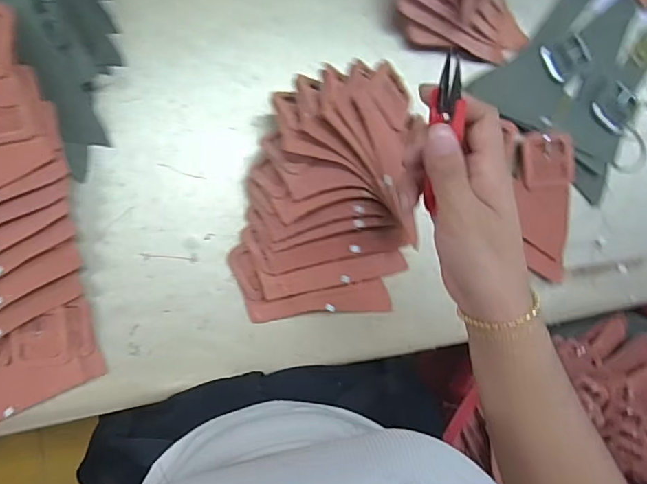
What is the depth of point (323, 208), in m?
0.39
